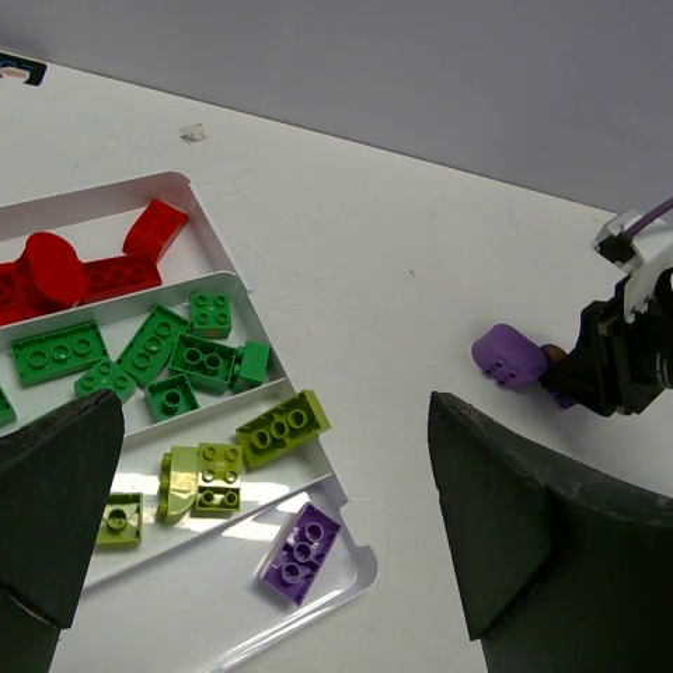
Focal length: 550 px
<question>how long is the thing, the purple lego near (292,571)
Reply in plain English.</question>
<answer>Looks like 6.2 cm.</answer>
<question>In this picture, how far from the camera is the purple lego near (292,571)? Reply in plain English.</question>
<answer>37.9 cm or so.</answer>
<question>Do you know how wide the purple lego near (292,571) is? Reply in plain English.</question>
<answer>The purple lego near (292,571): about 3.0 cm.</answer>
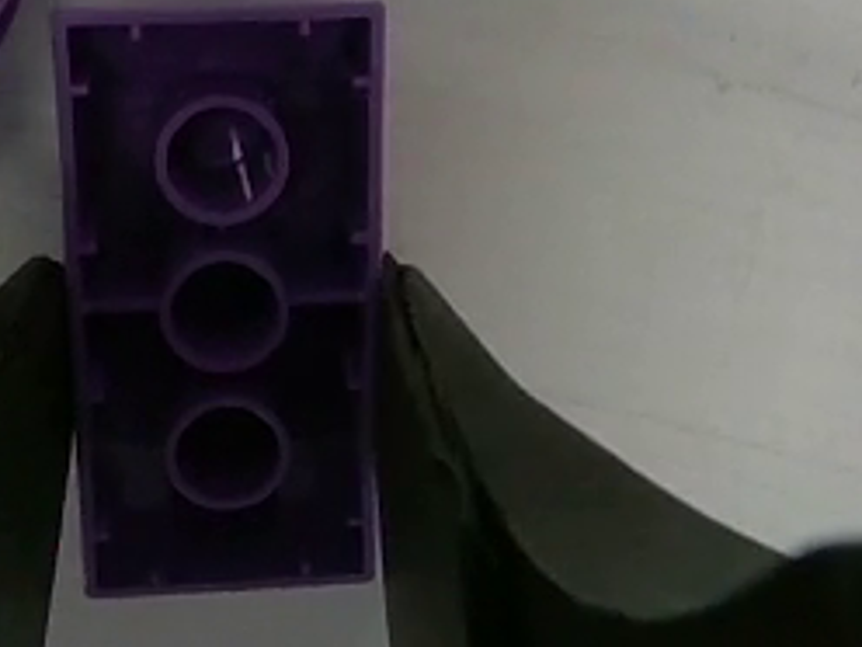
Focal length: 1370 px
<question>In this picture, how far from the camera is the purple lego near (220,126)? Reply in plain English.</question>
<answer>13.4 cm or so.</answer>
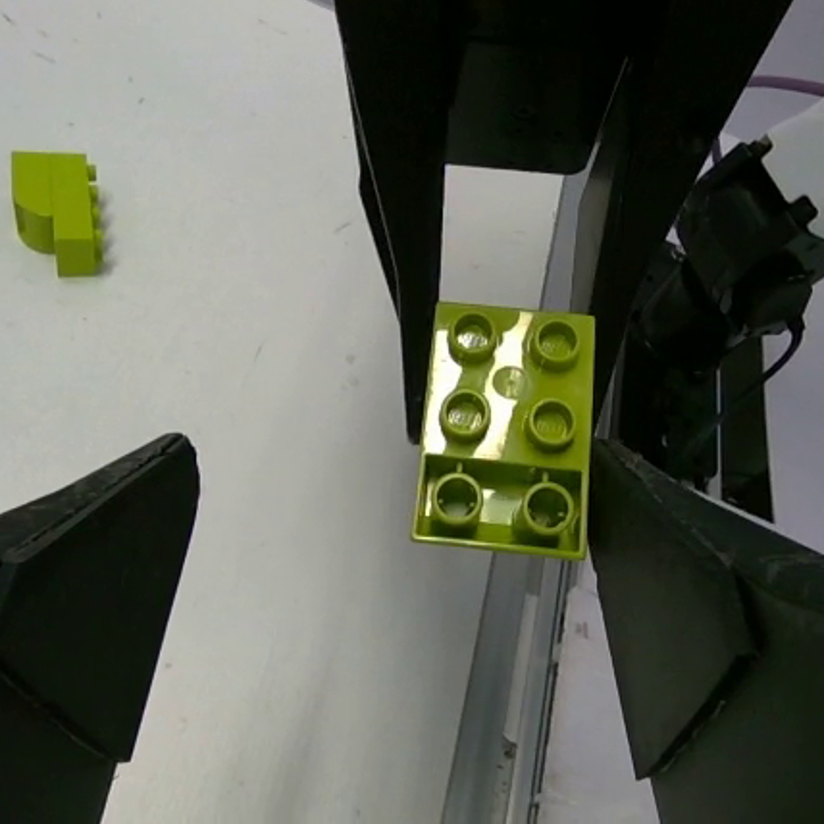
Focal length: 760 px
<question>In this picture, how far from the camera is the green lego near (511,382)? Reply in plain English.</question>
<answer>14.6 cm or so.</answer>
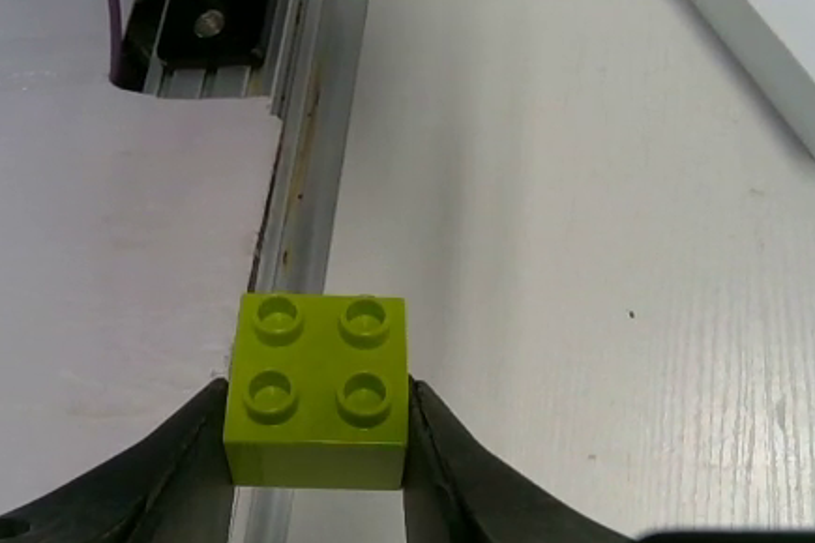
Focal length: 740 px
<question>In this picture, how far from the camera is the yellow-green lego? Reply in plain English.</question>
<answer>12.9 cm or so.</answer>
